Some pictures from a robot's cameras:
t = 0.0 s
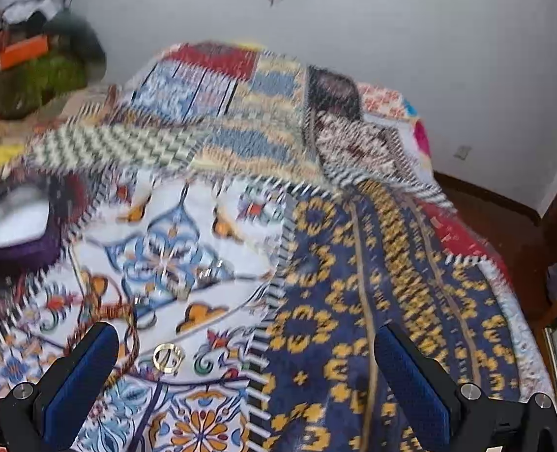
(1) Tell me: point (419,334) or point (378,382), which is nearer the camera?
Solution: Point (378,382).
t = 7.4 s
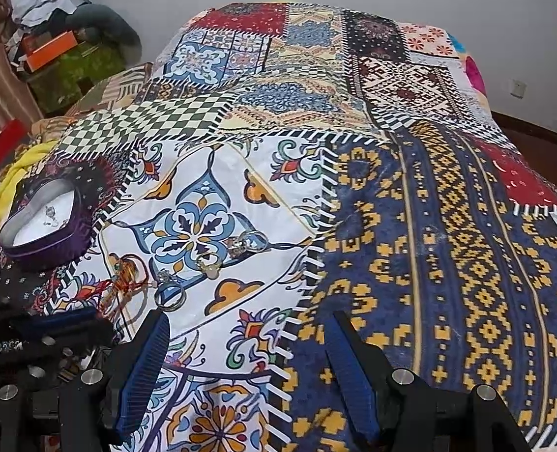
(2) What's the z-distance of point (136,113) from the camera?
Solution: Approximately 14 inches.
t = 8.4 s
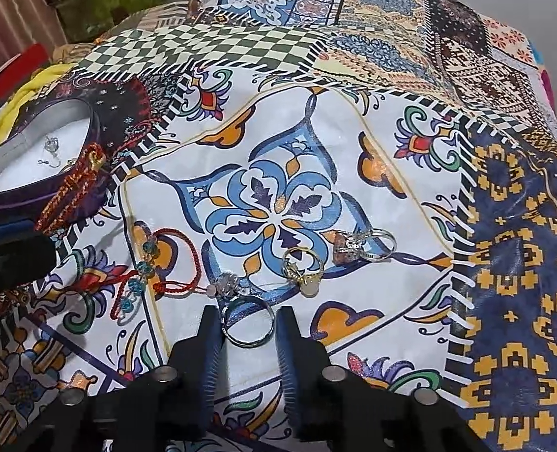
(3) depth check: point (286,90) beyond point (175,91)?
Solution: No.
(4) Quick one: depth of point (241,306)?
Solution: Approximately 5 inches.
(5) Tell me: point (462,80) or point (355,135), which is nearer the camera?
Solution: Point (355,135).
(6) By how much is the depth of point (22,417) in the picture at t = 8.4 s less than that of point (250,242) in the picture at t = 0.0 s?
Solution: 7 inches.
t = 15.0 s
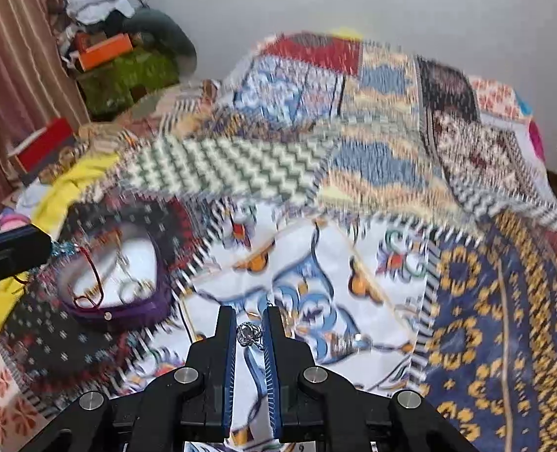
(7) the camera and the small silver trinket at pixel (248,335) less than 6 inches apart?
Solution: No.
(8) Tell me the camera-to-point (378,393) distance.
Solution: Approximately 7 inches.
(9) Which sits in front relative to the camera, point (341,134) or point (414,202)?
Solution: Point (414,202).
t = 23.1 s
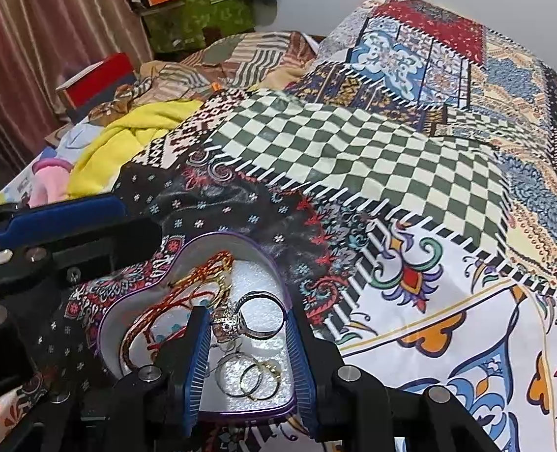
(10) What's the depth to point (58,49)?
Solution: Approximately 42 inches.
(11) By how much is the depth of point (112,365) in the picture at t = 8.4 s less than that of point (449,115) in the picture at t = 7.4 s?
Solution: 13 inches.
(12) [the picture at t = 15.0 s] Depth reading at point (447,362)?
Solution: Approximately 6 inches.
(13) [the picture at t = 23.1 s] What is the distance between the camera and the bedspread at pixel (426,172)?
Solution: Approximately 8 inches.
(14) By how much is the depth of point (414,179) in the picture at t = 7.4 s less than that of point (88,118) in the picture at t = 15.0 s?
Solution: 51 inches.
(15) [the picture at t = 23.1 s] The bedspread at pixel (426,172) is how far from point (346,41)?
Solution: Approximately 15 inches.
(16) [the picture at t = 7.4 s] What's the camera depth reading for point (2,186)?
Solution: Approximately 16 inches.
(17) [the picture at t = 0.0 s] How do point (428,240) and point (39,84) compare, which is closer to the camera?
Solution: Point (428,240).
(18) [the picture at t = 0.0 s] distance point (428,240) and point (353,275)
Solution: Approximately 4 inches.
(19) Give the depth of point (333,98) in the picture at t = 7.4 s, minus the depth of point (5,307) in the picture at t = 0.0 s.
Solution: 9 inches.
